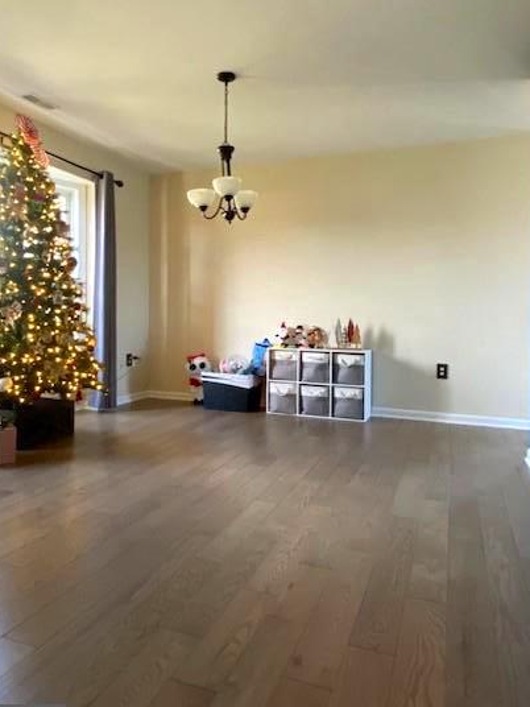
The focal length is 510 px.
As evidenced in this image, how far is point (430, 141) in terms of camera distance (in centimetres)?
466

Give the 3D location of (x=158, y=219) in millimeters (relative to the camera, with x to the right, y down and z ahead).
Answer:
(-1225, -1545, 5794)

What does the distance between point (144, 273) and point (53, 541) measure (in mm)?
4012

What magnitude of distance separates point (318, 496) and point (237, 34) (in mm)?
2621

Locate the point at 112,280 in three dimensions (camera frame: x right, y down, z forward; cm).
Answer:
(-151, -73, 500)

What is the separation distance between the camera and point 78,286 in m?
4.01

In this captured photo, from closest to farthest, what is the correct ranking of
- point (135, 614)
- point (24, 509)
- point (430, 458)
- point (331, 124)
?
point (135, 614)
point (24, 509)
point (430, 458)
point (331, 124)

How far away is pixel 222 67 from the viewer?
10.6 feet

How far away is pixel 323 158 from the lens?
16.8 ft

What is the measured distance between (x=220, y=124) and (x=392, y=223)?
1.88m

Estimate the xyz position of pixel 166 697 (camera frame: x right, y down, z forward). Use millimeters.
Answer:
(-251, 871, 1342)

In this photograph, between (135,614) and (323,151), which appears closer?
(135,614)

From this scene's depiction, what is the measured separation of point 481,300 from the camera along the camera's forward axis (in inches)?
185

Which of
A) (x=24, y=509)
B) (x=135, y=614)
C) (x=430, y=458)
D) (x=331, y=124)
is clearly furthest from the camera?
(x=331, y=124)

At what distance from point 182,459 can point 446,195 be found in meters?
3.36

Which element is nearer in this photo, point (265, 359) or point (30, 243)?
point (30, 243)

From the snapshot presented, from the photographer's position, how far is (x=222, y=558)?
2089 millimetres

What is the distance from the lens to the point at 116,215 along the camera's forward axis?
528 cm

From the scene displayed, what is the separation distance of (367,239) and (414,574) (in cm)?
363

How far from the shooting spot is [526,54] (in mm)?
3095

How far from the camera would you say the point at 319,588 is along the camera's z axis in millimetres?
1881

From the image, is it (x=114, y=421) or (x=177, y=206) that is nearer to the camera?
(x=114, y=421)

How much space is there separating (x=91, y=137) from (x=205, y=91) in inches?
61.7
